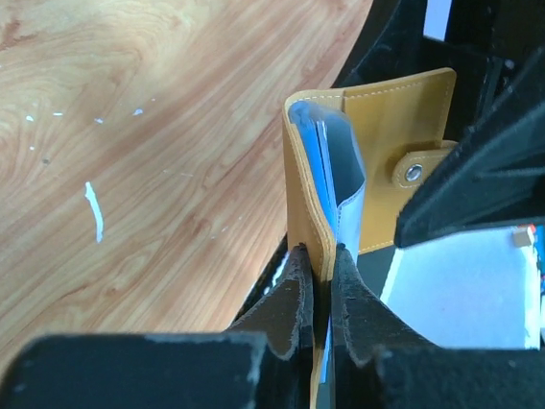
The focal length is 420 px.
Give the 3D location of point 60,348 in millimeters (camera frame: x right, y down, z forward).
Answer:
(-17, 12, 36)

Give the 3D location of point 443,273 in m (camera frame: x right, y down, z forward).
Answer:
(0.221, 0.089, 0.511)

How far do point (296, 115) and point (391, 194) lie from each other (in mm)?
73

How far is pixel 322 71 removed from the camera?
43.2cm

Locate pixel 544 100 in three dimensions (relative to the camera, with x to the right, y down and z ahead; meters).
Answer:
(0.088, -0.034, 0.124)

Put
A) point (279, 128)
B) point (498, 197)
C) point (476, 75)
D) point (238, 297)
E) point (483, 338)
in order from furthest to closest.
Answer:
point (483, 338) → point (279, 128) → point (238, 297) → point (476, 75) → point (498, 197)

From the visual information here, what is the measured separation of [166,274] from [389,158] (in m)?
0.152

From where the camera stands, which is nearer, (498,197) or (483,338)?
(498,197)

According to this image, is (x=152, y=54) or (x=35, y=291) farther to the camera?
(x=152, y=54)

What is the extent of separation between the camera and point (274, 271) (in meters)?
0.322

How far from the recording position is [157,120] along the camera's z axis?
0.283 m

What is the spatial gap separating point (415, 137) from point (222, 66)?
19.7 centimetres

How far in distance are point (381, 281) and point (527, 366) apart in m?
0.393

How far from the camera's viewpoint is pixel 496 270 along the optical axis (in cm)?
64.6

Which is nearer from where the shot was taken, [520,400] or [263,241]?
[520,400]

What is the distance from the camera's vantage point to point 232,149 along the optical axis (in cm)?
32.1

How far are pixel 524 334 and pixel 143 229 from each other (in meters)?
0.702

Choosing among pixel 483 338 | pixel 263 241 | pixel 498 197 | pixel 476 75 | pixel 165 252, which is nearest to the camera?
pixel 498 197

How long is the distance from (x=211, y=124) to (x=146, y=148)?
0.058 meters

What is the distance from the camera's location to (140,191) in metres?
0.263

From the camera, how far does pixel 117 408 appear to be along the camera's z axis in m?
0.032

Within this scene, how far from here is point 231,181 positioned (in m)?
0.312

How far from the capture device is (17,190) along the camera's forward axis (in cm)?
22.0
